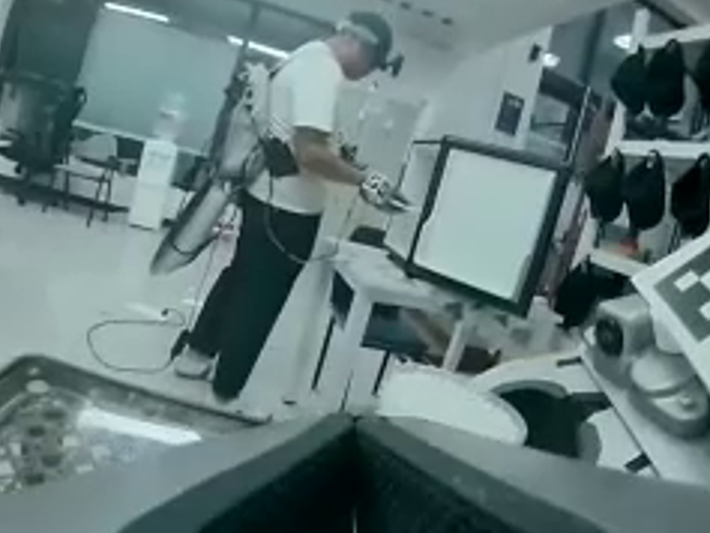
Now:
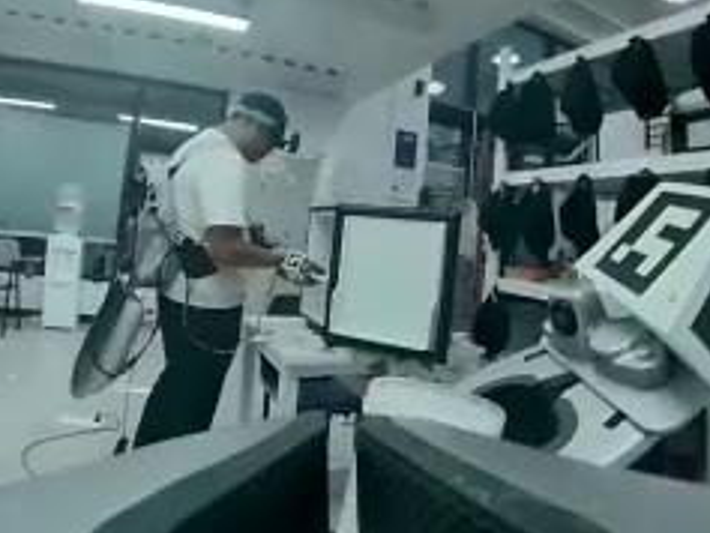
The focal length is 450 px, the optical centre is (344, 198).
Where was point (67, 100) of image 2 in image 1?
[182, 14]
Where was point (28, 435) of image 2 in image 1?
[97, 315]
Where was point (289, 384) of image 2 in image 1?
[362, 308]
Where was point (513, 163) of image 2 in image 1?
[631, 131]
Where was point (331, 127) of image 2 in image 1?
[438, 77]
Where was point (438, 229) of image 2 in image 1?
[547, 177]
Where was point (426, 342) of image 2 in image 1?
[511, 291]
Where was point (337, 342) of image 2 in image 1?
[418, 275]
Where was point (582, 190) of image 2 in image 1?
[701, 169]
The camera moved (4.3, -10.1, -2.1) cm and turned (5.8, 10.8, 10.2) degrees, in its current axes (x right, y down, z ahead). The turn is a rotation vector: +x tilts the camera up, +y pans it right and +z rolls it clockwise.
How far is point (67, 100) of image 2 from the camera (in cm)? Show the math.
Same point in image 1: (182, 14)
Lens distortion: too large to triangulate
Depth ≈ 404.0 cm
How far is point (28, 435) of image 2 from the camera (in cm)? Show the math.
Same point in image 1: (97, 315)
Lens distortion: too large to triangulate
Depth ≈ 175.6 cm
